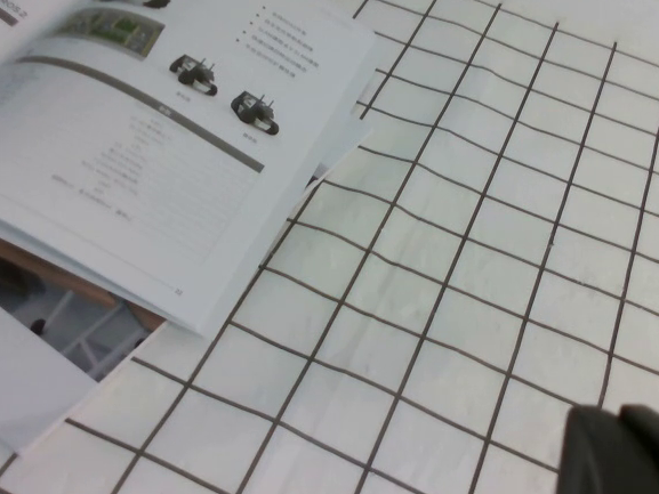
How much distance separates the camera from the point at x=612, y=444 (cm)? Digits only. 9.8
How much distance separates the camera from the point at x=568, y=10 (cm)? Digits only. 55.5
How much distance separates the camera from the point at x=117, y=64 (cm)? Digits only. 41.4
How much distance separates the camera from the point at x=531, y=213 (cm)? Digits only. 43.3
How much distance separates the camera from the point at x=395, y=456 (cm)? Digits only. 32.7
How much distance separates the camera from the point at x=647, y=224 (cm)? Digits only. 44.0
